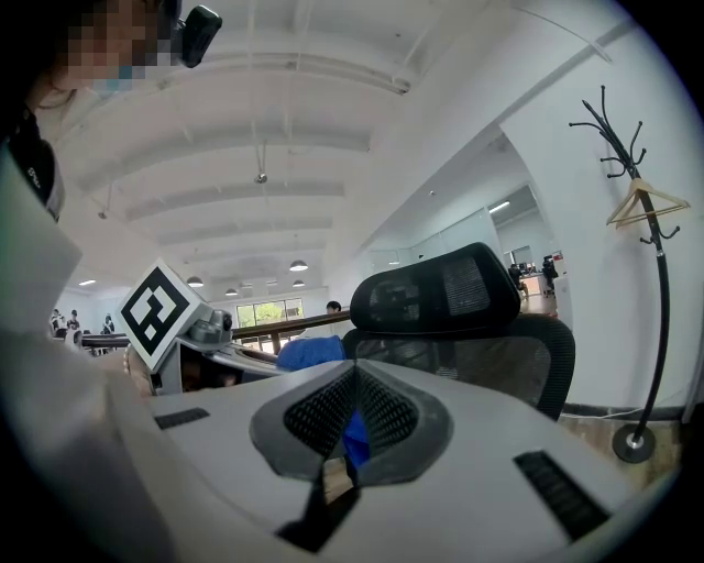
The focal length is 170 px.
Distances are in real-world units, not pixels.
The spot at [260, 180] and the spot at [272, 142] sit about 714 mm from each other.
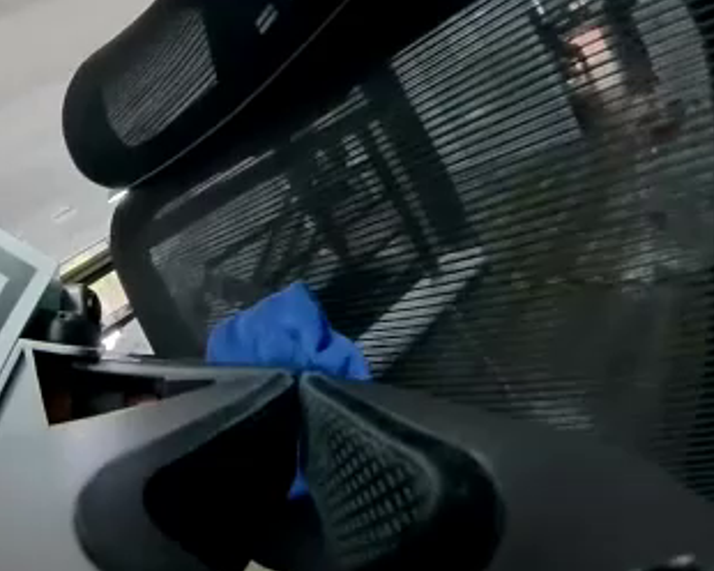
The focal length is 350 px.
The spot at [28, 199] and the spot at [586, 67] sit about 6931 mm from each other.
